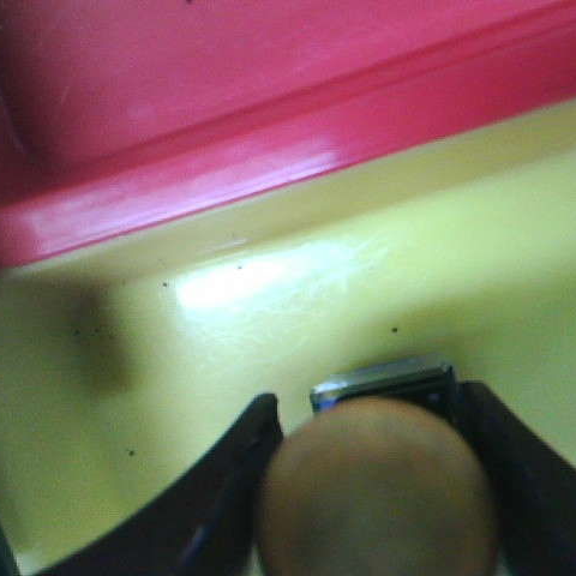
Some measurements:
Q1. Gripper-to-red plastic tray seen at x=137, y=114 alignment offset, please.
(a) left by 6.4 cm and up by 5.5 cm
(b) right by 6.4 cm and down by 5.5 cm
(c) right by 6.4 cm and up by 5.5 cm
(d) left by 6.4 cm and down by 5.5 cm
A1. (a) left by 6.4 cm and up by 5.5 cm

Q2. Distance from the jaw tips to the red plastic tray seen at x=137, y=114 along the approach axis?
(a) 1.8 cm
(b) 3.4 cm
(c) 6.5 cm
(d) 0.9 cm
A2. (c) 6.5 cm

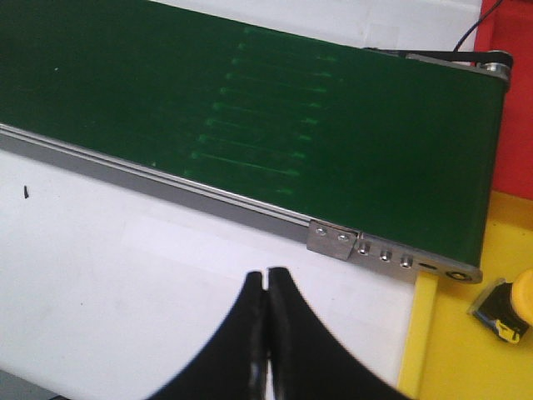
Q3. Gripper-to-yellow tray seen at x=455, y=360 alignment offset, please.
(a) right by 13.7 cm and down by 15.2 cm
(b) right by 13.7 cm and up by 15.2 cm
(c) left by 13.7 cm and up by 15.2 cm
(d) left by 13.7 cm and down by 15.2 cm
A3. (a) right by 13.7 cm and down by 15.2 cm

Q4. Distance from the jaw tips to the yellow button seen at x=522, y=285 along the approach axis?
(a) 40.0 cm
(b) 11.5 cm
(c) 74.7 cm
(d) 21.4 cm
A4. (b) 11.5 cm

